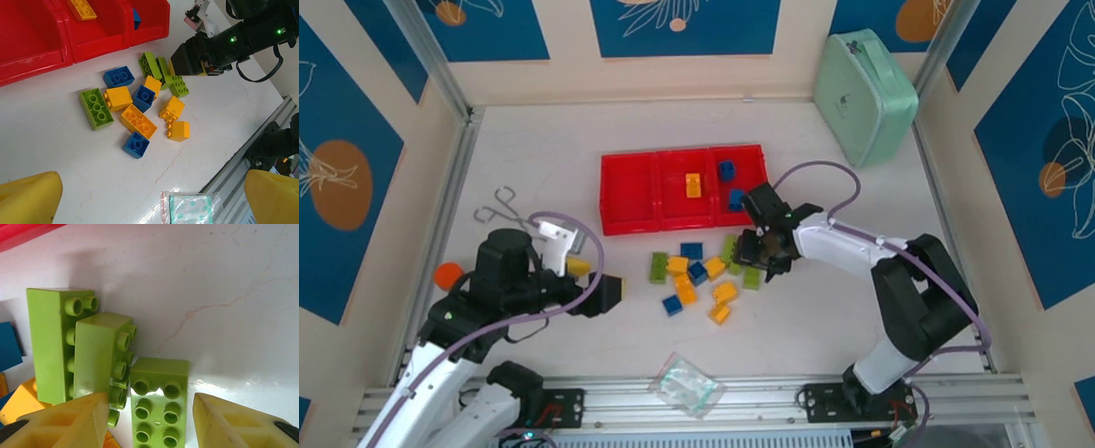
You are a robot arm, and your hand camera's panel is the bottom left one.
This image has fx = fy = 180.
The camera sees the lime green brick at (159, 403) at a depth of 10.1 centimeters.
The depth of the spot at (96, 360) is 9.0 centimeters.
Seen from the camera, the spot at (110, 434) lies at a depth of 14.0 centimeters.
Measured from the camera, the spot at (94, 406) is 7.5 centimeters away.
